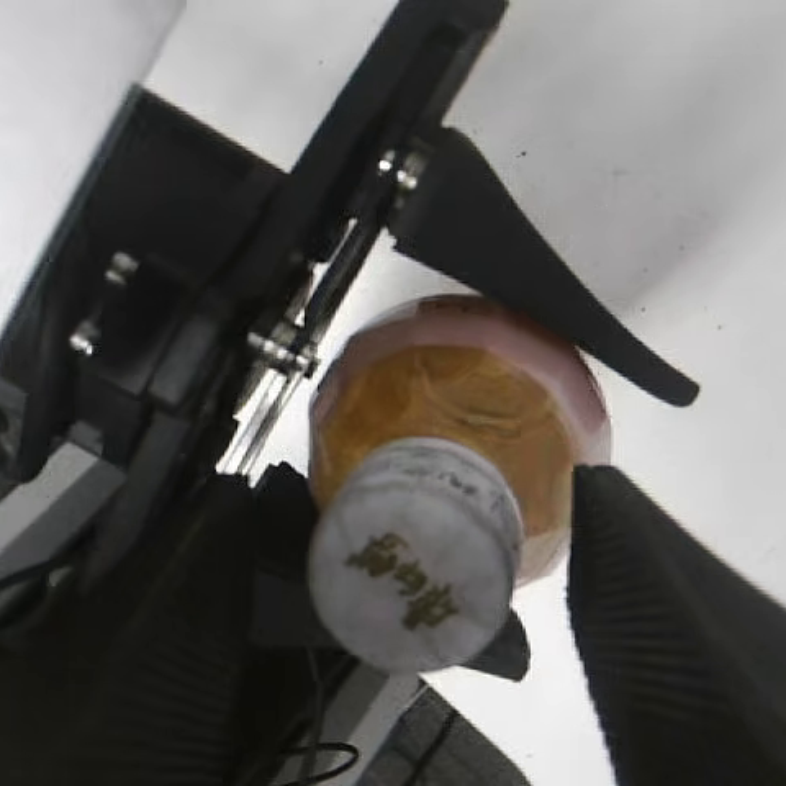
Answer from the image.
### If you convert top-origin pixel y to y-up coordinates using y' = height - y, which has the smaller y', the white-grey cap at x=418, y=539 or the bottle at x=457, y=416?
The white-grey cap

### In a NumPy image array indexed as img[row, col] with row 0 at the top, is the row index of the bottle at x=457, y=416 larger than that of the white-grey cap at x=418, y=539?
No

